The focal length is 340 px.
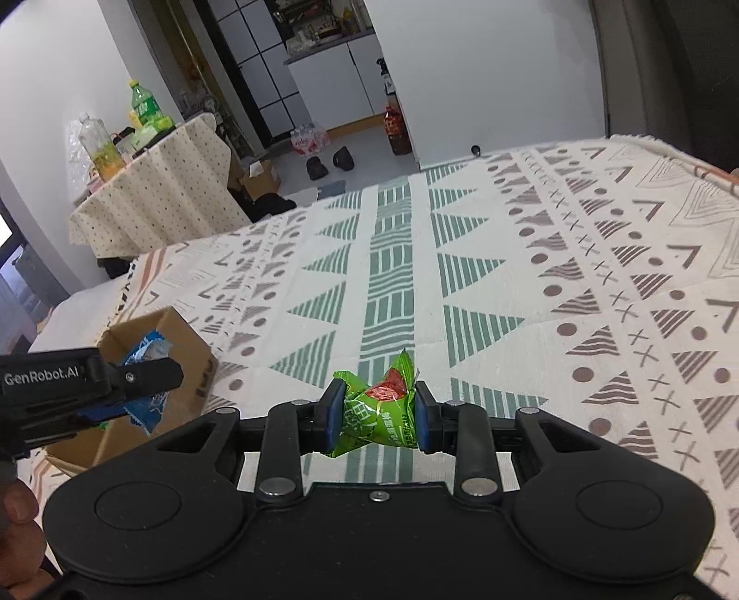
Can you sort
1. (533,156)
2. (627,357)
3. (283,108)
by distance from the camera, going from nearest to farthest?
(627,357) < (533,156) < (283,108)

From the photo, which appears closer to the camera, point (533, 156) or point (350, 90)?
point (533, 156)

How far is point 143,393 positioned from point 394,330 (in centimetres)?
23.6

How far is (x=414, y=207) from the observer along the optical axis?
482mm

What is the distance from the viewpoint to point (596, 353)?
236 millimetres

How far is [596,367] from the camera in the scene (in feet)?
0.749

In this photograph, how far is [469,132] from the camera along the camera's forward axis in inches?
52.54

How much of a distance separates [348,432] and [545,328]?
0.704 ft

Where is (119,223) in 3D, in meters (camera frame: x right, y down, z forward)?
(-0.699, -0.215, 0.716)

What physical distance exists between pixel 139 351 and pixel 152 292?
590mm

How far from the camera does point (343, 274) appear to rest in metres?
0.428

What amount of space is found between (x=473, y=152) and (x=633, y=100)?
2.511ft

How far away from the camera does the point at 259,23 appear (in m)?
2.165

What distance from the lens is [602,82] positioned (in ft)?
3.369

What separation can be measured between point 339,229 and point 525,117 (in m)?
1.220

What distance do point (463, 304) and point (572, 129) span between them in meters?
1.439

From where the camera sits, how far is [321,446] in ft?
0.296

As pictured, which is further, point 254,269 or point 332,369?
point 254,269

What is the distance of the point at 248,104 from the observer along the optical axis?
2765mm

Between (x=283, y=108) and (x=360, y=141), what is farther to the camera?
(x=283, y=108)

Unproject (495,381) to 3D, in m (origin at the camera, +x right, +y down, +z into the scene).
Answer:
(0.091, 0.061, 0.255)

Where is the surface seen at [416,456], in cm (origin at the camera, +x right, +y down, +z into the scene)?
(2.6, 11.0, 22.9)

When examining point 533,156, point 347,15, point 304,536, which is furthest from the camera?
point 347,15
